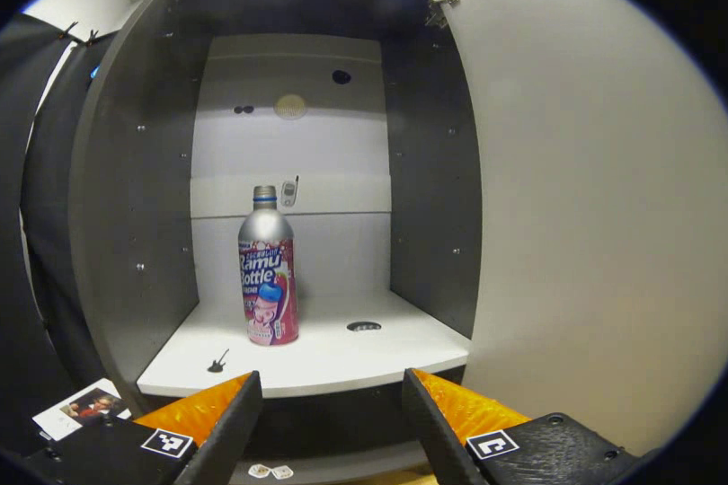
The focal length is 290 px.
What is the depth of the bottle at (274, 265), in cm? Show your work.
Physical size ~ 5.7 cm
Edge pixels: (240, 267), (293, 264)
Size in pixels = sqrt((293 - 240)**2 + (267 - 264)**2) = 53 px
Depth = focal length * physical size / size in pixels = 290 * 5.7 / 53 = 31.2 cm
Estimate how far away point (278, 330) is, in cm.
30.1
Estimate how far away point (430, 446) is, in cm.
8.7
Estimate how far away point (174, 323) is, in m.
0.32
